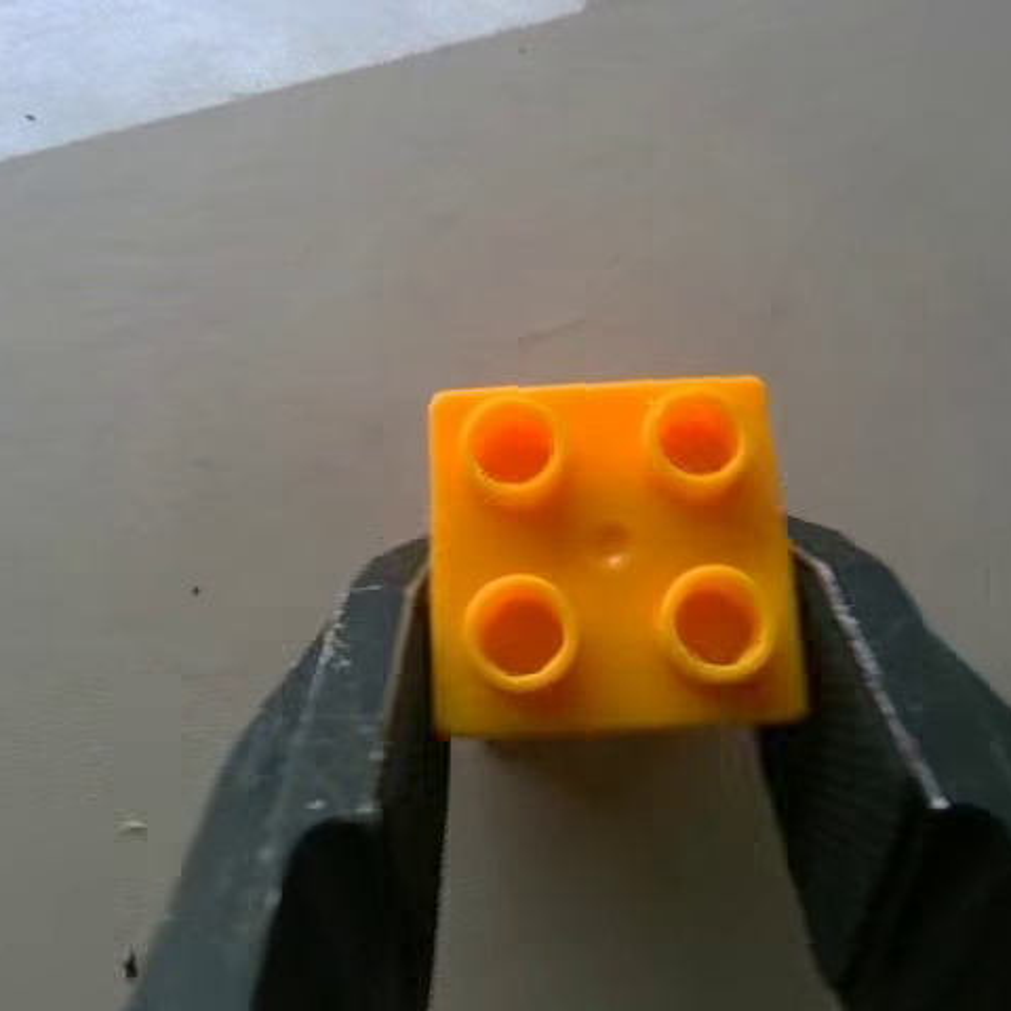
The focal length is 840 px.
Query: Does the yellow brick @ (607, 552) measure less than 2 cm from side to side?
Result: nope
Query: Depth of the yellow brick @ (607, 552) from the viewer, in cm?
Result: 7.9 cm
